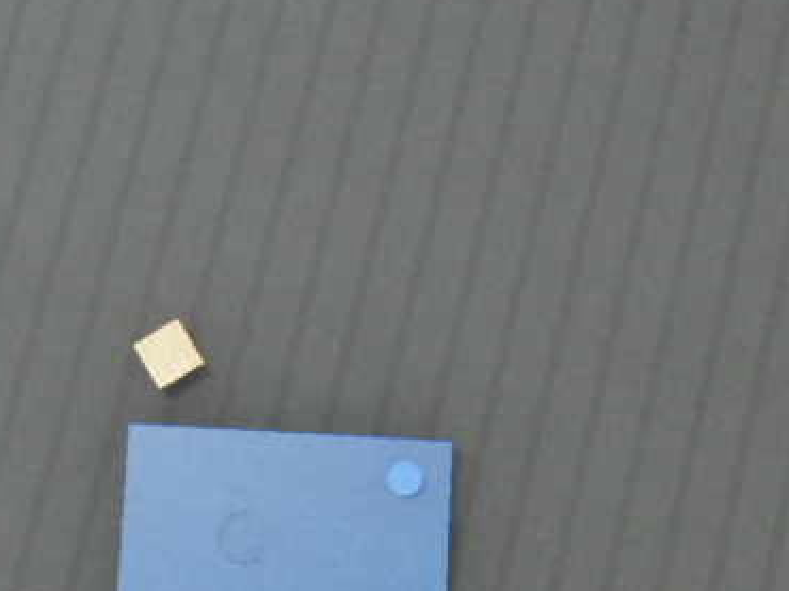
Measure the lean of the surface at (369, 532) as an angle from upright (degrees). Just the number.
90
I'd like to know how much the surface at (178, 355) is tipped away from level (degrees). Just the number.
0
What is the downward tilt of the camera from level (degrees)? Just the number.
84
